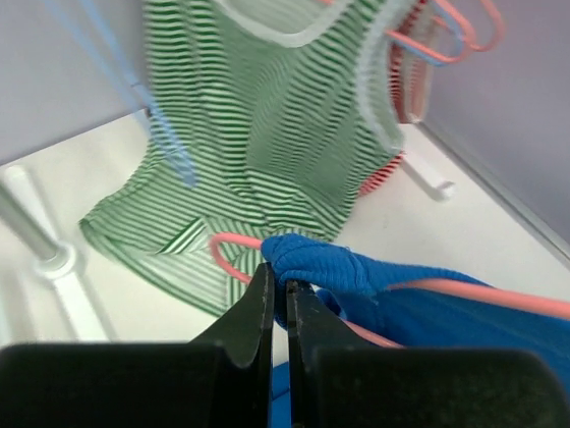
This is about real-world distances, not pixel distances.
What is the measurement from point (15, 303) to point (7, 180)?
19.7cm

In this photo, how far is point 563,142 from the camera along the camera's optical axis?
1.838 ft

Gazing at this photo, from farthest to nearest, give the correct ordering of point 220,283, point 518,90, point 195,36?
point 518,90
point 220,283
point 195,36

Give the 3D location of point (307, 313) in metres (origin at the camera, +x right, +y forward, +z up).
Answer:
(0.006, 0.096, -0.024)

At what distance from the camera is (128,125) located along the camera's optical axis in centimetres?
67.4

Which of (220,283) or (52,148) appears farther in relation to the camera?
(52,148)

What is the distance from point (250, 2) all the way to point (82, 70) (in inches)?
12.87

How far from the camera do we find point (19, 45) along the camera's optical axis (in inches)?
20.50

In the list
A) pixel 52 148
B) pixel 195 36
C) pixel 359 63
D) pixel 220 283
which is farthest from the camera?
pixel 52 148

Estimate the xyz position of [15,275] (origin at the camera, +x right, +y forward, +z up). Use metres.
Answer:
(-0.358, 0.525, -0.082)

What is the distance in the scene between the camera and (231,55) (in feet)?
1.577

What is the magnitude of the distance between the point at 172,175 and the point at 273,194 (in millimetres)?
161

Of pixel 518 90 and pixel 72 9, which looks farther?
pixel 518 90

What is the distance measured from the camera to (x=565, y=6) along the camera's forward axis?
48.6cm

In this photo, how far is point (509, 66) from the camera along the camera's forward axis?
1.897 feet

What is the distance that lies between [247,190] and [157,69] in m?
0.200

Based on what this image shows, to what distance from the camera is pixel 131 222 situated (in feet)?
1.857

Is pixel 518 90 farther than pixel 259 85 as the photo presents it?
Yes

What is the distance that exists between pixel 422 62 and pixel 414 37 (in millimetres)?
40

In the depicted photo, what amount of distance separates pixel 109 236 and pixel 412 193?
0.452 m

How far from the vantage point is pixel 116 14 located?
0.562 meters

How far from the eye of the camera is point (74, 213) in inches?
22.82

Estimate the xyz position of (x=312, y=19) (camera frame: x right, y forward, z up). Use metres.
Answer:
(0.025, 0.359, 0.174)
